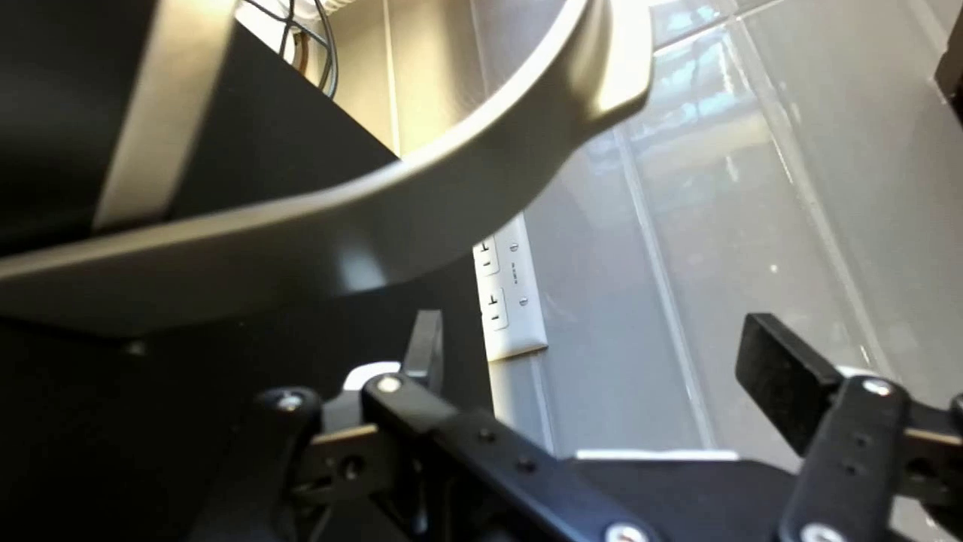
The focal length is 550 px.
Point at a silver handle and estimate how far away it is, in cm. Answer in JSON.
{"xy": [451, 196], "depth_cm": 9.3}
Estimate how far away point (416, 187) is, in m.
0.086
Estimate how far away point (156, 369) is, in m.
0.128
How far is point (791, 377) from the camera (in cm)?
13.2
